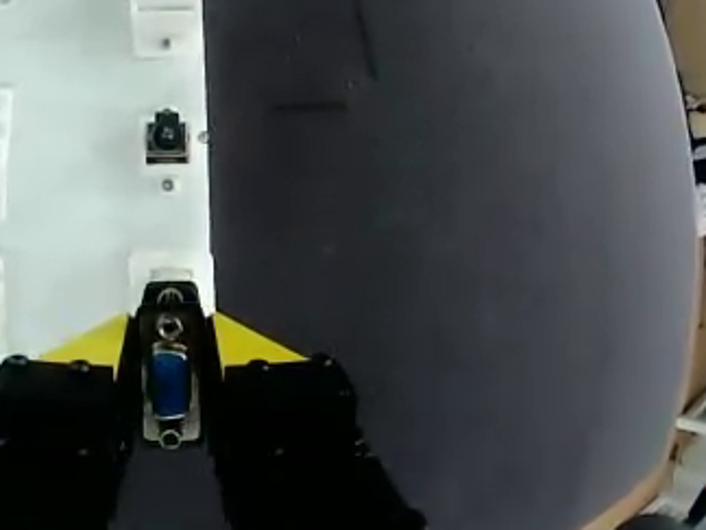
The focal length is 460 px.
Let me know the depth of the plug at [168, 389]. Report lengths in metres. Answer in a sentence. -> Measured from the camera, the plug at [168, 389] is 0.097 m away.
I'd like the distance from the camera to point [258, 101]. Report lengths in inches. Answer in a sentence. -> The range from the camera to point [258, 101] is 7.7 in.
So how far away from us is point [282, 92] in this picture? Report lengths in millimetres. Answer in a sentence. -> Point [282, 92] appears at a camera distance of 199 mm.
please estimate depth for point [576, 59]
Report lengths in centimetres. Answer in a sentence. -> In this image, the depth of point [576, 59] is roughly 28.1 cm.
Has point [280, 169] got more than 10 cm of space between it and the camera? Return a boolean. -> true
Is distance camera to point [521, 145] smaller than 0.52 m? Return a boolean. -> true
